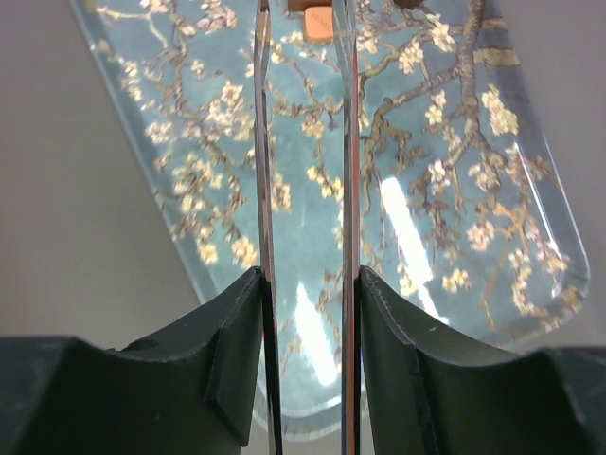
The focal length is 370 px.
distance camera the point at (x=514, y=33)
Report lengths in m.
0.314 m.
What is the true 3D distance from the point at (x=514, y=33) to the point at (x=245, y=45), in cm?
22.9 cm.
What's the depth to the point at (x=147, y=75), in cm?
28.7 cm.
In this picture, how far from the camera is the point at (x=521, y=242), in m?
0.320 m.
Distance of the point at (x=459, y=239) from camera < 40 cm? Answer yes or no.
Yes.
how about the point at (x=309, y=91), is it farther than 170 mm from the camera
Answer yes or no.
Yes.
